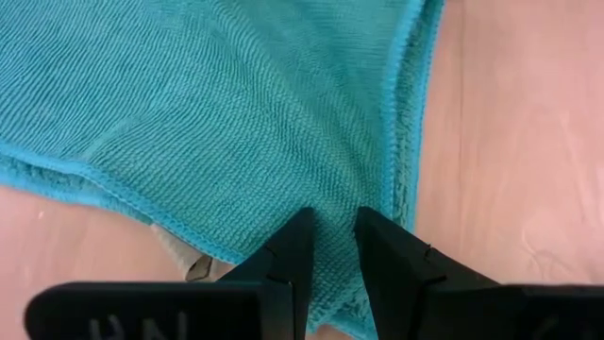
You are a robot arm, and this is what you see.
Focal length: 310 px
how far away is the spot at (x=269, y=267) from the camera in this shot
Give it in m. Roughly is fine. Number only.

0.06

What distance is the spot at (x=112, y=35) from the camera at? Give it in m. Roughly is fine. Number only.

0.13

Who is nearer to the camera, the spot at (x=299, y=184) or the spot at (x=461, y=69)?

spot at (x=299, y=184)

